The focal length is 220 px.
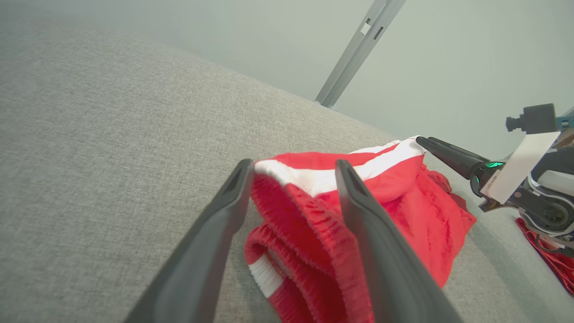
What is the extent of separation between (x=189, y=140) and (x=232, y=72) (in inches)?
6.83

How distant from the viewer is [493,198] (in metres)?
0.230

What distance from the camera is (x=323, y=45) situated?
59.4 cm

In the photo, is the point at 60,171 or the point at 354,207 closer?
the point at 354,207

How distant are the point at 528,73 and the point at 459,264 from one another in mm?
889

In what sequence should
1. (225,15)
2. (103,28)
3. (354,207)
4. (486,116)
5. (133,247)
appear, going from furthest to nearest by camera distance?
(486,116), (225,15), (103,28), (133,247), (354,207)

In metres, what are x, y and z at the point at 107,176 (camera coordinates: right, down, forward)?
(-0.112, 0.016, 0.131)

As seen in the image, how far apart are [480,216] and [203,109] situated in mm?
409

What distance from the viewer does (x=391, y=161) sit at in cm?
26.1

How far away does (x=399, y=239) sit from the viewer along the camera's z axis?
0.067 metres

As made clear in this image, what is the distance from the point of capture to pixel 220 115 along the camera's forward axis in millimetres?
218

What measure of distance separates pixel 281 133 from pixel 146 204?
0.145 meters

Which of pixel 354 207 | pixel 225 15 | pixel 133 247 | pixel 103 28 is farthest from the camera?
pixel 225 15

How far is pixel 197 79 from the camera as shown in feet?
0.831

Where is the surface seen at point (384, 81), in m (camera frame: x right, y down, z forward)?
(0.301, -0.222, 0.685)

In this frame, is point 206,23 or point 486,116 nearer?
point 206,23

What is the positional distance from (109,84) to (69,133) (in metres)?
0.067

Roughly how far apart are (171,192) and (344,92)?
0.654 meters

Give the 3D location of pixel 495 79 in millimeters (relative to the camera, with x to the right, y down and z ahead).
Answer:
(696, -243, 708)

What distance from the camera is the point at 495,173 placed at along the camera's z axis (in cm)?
22.9

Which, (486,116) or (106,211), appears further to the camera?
(486,116)

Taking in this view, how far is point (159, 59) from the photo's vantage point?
0.825ft

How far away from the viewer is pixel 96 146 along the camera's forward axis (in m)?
0.141
